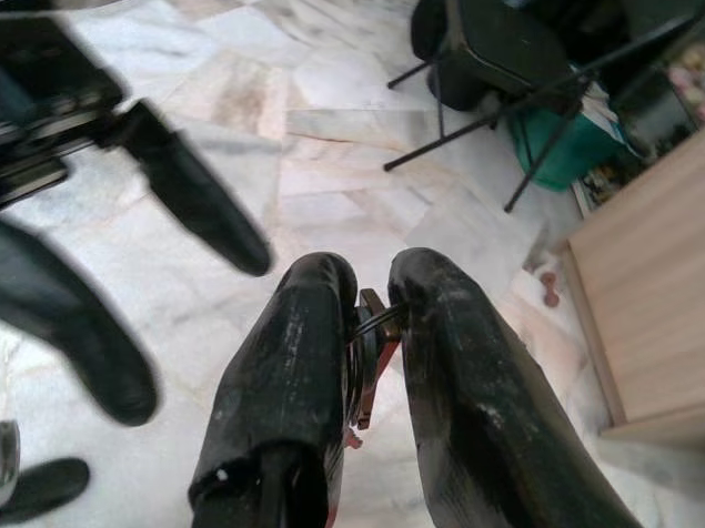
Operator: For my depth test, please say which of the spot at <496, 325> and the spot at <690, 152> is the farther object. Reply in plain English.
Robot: It's the spot at <690, 152>.
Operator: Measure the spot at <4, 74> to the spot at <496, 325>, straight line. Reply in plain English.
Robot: I get 15.4cm.
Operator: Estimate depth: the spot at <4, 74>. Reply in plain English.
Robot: Estimated at 13.1cm.
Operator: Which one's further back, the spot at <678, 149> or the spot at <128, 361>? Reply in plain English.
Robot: The spot at <678, 149> lies farther out.
